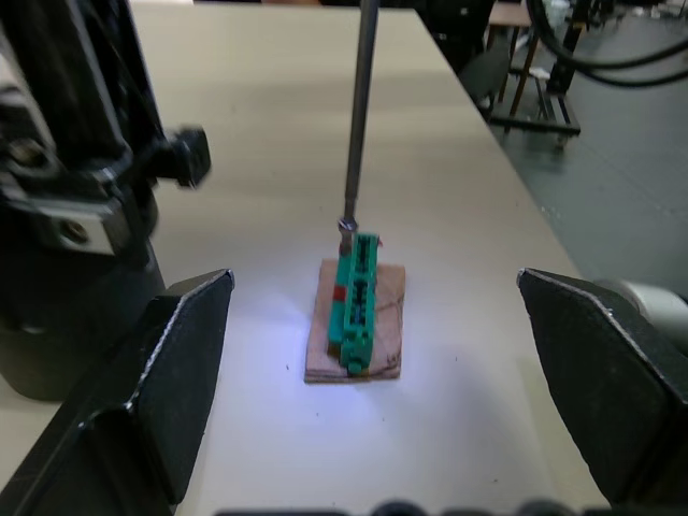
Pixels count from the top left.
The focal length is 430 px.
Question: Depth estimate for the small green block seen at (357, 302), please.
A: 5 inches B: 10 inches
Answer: A: 5 inches

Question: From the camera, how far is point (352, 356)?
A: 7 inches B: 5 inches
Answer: B: 5 inches

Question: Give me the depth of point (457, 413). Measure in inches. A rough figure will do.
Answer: 4 inches

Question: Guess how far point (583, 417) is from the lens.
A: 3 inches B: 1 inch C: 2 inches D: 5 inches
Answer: A: 3 inches

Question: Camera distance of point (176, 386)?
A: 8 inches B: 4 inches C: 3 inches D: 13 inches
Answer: C: 3 inches

